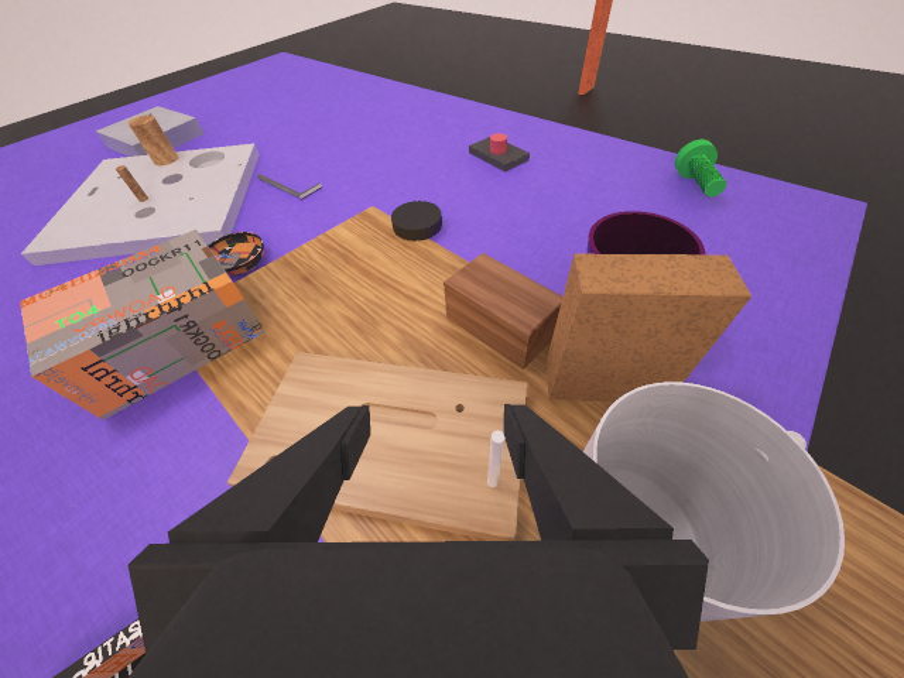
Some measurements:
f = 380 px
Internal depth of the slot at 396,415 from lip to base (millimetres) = 4
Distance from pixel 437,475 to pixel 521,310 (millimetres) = 120
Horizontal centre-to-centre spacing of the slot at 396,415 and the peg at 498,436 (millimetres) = 72
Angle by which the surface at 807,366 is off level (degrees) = 0
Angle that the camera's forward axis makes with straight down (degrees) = 39
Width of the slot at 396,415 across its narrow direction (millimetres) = 12
